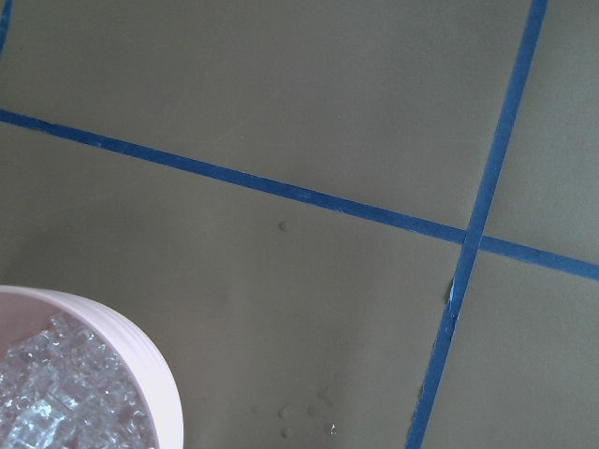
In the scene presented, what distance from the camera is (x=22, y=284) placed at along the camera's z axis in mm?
349

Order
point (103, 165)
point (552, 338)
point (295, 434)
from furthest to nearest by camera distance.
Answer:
point (103, 165) > point (295, 434) > point (552, 338)

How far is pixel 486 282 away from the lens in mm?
295

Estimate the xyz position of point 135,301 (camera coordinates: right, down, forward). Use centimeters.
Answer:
(-12.7, 6.1, 33.3)

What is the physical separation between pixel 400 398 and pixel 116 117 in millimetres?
298

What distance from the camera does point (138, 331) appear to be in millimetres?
283

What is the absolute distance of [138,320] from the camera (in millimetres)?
332

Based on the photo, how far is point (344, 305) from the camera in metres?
0.309

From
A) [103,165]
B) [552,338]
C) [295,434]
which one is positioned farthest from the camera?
[103,165]

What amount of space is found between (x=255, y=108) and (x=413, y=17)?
13.0cm

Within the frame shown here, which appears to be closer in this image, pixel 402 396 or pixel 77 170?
pixel 402 396

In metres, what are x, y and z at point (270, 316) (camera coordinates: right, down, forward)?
(-0.022, 0.069, 0.317)

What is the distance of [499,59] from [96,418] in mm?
360

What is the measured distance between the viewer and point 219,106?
0.326 meters

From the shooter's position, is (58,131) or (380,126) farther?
(58,131)

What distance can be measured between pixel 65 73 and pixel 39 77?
23 mm

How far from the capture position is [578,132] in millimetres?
287

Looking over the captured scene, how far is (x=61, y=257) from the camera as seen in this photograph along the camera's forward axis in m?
0.344

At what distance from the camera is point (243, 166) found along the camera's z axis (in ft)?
1.057

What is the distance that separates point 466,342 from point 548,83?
18.4 centimetres

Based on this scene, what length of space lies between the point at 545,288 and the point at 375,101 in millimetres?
172

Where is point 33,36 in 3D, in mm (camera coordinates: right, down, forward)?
(-219, -153, 352)

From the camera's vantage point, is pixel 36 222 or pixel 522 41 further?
pixel 36 222
